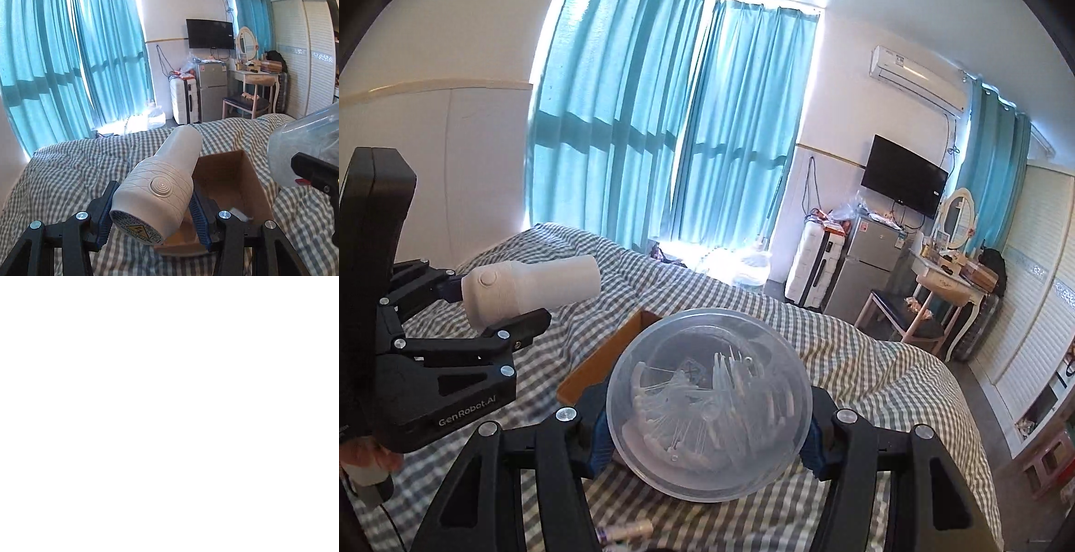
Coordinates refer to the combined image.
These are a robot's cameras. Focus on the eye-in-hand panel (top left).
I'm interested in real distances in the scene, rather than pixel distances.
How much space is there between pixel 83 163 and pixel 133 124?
1.408 meters

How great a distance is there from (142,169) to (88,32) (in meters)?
2.398

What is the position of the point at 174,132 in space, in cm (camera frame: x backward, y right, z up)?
(-13.5, 0.4, 0.5)

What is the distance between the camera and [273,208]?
30.2cm

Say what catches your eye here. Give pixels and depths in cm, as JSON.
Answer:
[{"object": "open cardboard box", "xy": [232, 184], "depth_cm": 39.9}, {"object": "checked bedspread", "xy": [66, 173], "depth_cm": 44.0}]

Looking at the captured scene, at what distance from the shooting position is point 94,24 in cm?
164.3

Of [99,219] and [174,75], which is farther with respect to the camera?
[174,75]

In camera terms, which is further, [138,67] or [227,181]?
[138,67]

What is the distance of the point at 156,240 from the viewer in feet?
0.239

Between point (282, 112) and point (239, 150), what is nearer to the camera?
point (239, 150)

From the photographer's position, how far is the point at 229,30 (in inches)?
73.99

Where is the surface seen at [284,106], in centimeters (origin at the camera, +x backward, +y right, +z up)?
(-218.6, 192.9, 52.6)

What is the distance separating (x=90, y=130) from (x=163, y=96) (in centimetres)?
111.0

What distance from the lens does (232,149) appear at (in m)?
0.499

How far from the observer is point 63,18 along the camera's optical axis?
3.865 feet

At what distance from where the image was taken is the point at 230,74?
2125mm

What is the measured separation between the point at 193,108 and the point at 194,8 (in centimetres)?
145.7

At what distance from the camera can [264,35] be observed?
1.964m
